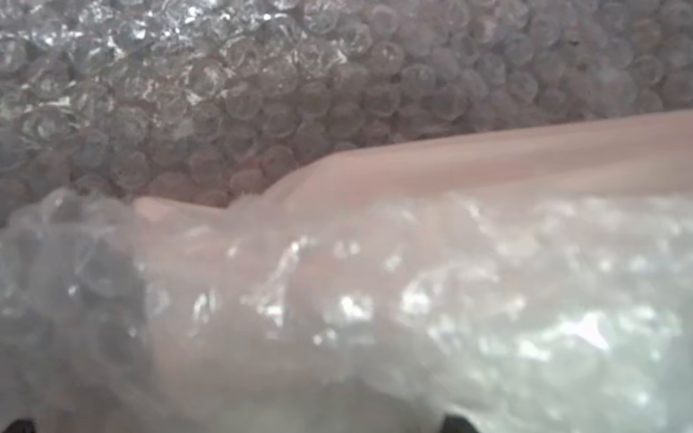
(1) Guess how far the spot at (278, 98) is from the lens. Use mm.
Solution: 151 mm
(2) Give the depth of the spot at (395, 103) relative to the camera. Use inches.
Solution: 6.5 in
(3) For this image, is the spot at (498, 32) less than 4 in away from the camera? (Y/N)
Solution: N
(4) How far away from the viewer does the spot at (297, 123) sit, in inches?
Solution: 6.0 in
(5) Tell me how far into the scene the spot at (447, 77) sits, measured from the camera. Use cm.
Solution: 17.0 cm
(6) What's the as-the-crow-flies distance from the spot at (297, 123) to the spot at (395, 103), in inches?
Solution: 1.1 in
